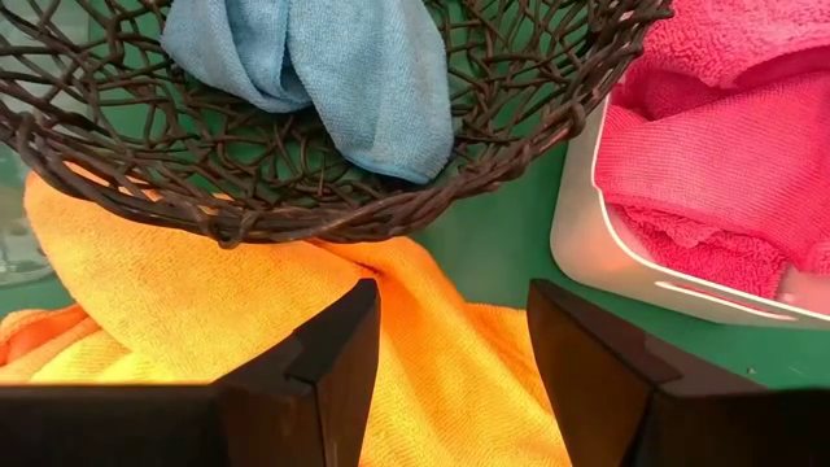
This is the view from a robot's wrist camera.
How far from the tips of my gripper is the orange towel @ (260, 323)? 11.7 cm
How far from the tips of my gripper is the white tray @ (577, 213)? 11.8 cm
How far from the tips of my gripper is the teal towel @ (324, 65)? 15.3 cm
